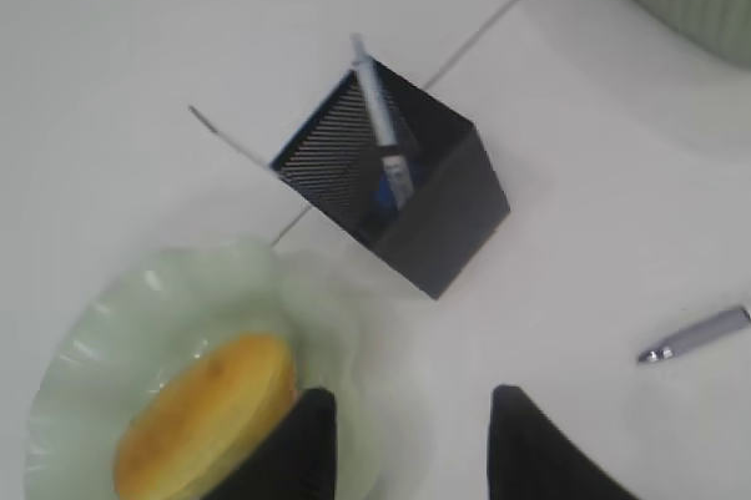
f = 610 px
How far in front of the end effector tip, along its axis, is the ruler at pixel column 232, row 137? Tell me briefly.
About 33.9 cm, forward only.
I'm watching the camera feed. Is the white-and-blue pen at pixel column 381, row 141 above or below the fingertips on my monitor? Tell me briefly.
The white-and-blue pen at pixel column 381, row 141 appears above the fingertips in the photo.
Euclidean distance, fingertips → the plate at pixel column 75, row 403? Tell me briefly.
Something like 31.3 cm.
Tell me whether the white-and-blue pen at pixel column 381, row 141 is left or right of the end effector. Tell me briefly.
Easy: left.
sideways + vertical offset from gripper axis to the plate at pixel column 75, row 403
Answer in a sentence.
To line the gripper up with the plate at pixel column 75, row 403 in its own frame, it should move 19.4 cm left and 13.1 cm down.
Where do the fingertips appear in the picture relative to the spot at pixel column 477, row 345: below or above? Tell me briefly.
The fingertips appear below the spot at pixel column 477, row 345 in the picture.
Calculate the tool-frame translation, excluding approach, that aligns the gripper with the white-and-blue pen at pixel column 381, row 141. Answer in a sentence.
The gripper should go 1.2 cm left and 2.4 cm up.
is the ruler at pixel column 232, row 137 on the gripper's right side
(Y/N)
N
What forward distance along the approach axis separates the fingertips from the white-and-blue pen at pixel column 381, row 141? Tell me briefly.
About 20.1 cm.
